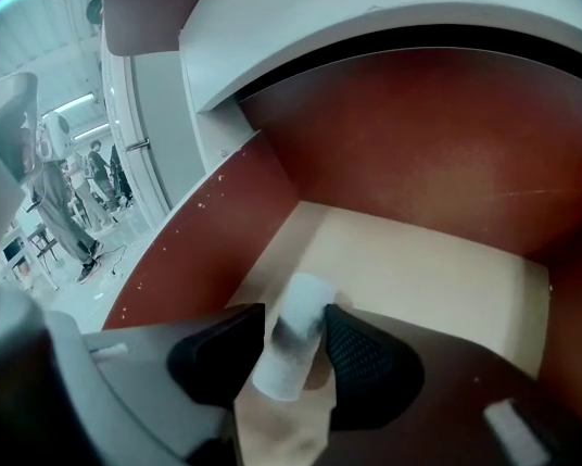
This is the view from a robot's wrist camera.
Q1. If you stretched a string from the spot at pixel column 380, row 183 straight to the spot at pixel column 171, row 189, how long would it be? Answer in a sentence.
A1. Taking depth into account, the spot at pixel column 380, row 183 and the spot at pixel column 171, row 189 are 49.0 cm apart.

Q2. Of the spot at pixel column 186, row 123 and the spot at pixel column 402, row 192, which lies nearer to the camera? Answer in a sentence.
A2. From the camera's viewpoint, the closer of the spot at pixel column 186, row 123 and the spot at pixel column 402, row 192 is the spot at pixel column 402, row 192.

Q3. Is a white cylinder in the frame?
A3. Yes.

